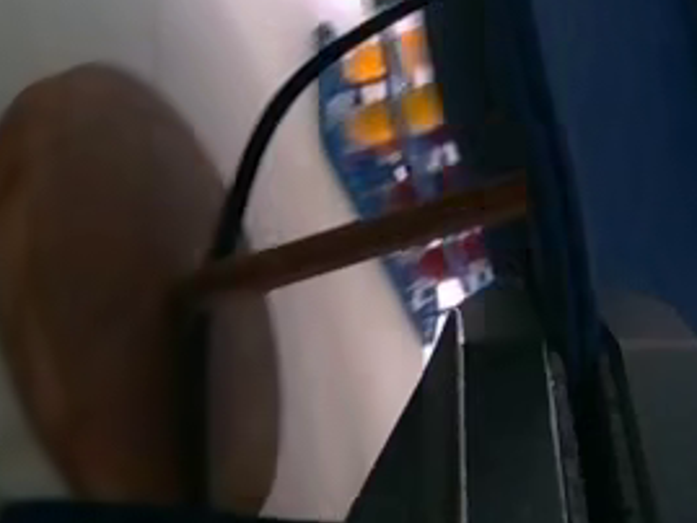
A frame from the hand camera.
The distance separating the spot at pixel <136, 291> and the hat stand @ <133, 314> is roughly 7 mm.
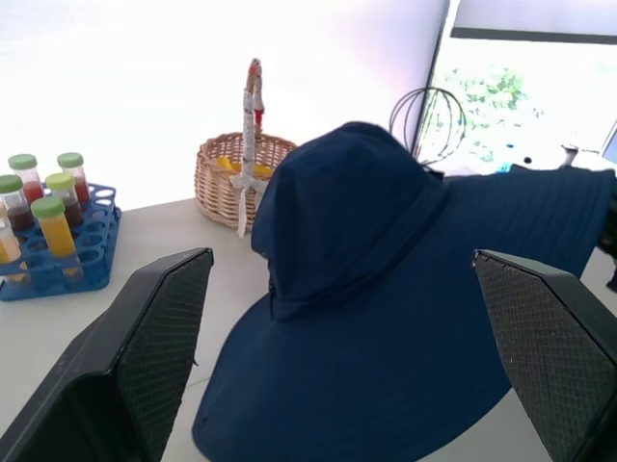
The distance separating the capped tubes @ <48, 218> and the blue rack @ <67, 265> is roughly 64 mm.
